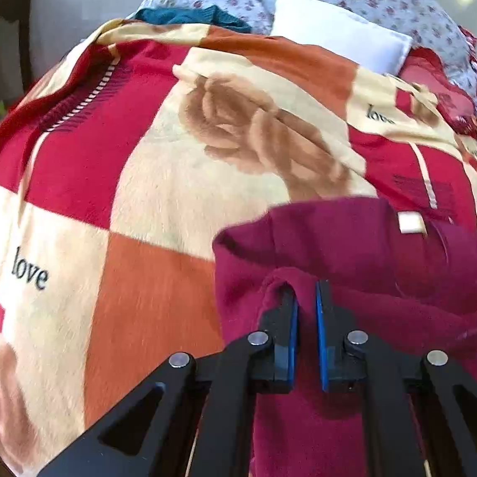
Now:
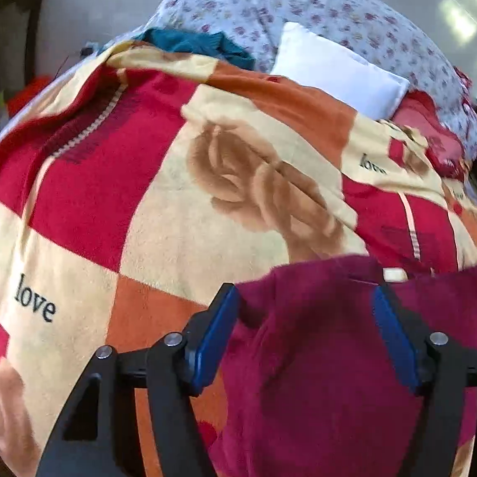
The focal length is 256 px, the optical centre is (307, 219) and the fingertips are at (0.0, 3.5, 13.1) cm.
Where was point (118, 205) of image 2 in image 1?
[109, 164]
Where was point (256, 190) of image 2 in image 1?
[253, 136]
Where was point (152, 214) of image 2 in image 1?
[143, 166]
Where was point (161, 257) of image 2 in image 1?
[152, 207]
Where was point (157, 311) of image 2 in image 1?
[149, 263]
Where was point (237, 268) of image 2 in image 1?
[232, 211]
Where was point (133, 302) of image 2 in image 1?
[125, 258]
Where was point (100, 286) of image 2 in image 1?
[92, 246]
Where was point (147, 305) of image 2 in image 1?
[139, 259]
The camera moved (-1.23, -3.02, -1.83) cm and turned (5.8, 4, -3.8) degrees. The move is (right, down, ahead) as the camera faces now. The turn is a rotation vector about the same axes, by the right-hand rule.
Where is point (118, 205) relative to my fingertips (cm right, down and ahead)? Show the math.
In image 1: (109, 164)
Lens distortion: too large to triangulate
Depth ≈ 17.2 cm
Right of the camera ≈ -15.9 cm
Down from the camera ≈ -1.2 cm
From the fingertips = (right, down, depth) − fingertips = (-15.9, -1.2, 17.2) − (0.0, 3.5, 13.1) = (-15.9, -4.7, 4.1) cm
Is that point where the fingertips would close? no
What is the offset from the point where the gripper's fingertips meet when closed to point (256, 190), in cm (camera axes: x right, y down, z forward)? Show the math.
In image 1: (253, 136)
Lens distortion: too large to triangulate
Depth ≈ 26.3 cm
Right of the camera = (x − centre x) × depth / focal length = (256 − 307) × 26.3 / 256 = -5.2 cm
Down from the camera = (y − centre y) × depth / focal length = (190 − 219) × 26.3 / 256 = -3.0 cm
From the fingertips = (right, down, depth) − fingertips = (-5.2, -3.0, 26.3) − (0.0, 3.5, 13.1) = (-5.2, -6.5, 13.2) cm
Is that point where the fingertips would close? no
